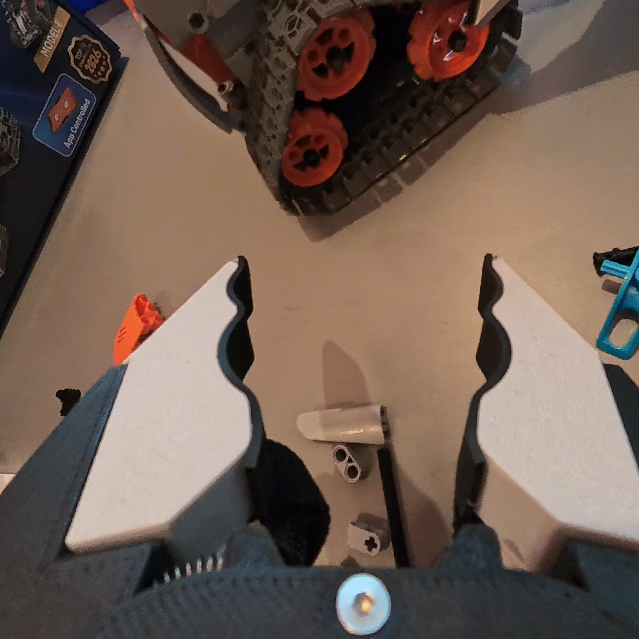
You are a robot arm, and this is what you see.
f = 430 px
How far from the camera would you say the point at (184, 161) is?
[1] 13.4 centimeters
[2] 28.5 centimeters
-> [2]
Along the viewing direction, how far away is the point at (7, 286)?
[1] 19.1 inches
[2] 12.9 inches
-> [2]
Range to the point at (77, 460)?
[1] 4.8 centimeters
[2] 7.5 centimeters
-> [2]
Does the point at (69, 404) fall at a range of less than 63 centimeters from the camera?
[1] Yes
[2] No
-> [1]
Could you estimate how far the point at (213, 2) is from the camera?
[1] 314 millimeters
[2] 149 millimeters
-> [2]
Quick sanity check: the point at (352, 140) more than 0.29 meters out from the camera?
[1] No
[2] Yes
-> [1]
